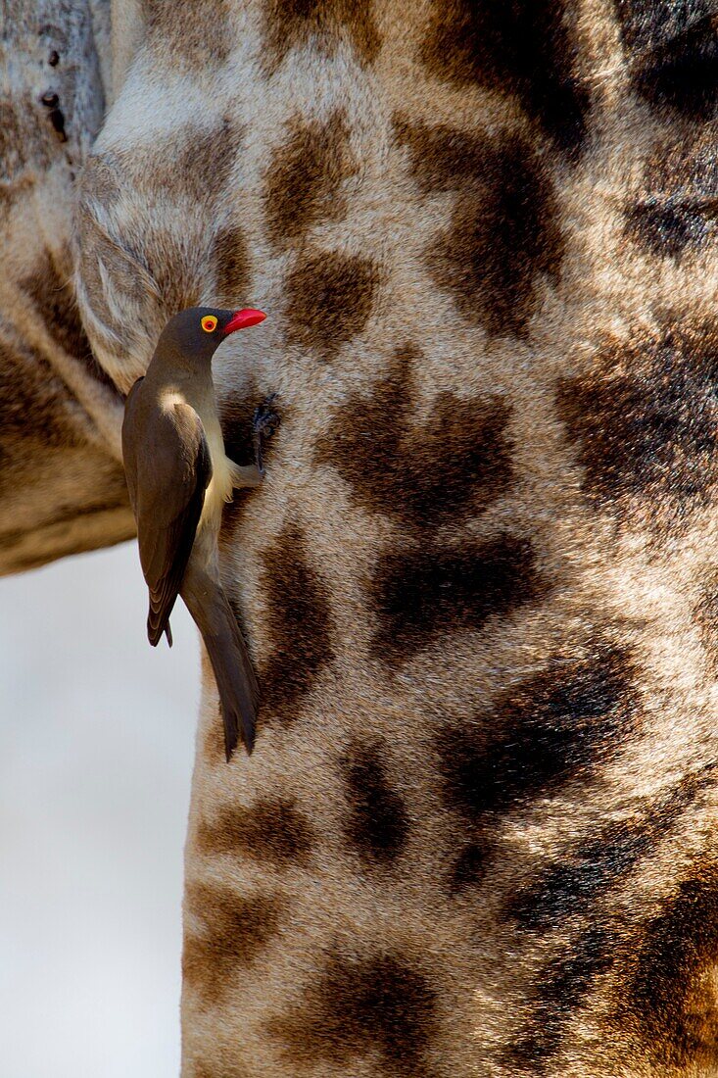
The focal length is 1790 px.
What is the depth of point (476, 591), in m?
0.699
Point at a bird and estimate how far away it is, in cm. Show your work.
Location: (193, 498)
Opposite edges: (177, 314), (228, 760)
Size in the image = sqrt((228 - 177)^2 + (760 - 314)^2) = 449 px
True size: about 18.5 cm
Depth = focal length * true size / size in the image = 1790 * 18.5 / 449 = 73.8 cm
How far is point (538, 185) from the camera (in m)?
0.693
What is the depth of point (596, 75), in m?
0.685
